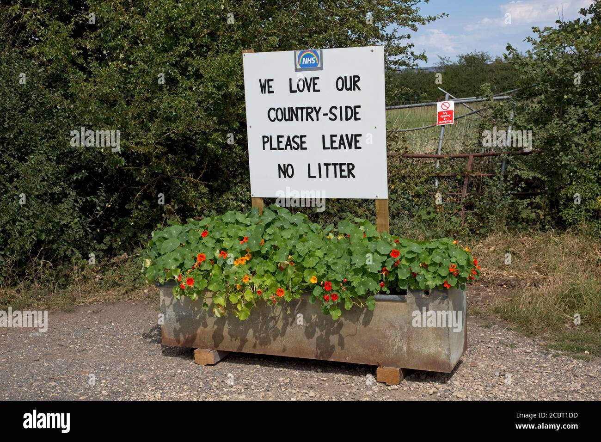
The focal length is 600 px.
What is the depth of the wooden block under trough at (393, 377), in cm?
398.6
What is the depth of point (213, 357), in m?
4.449
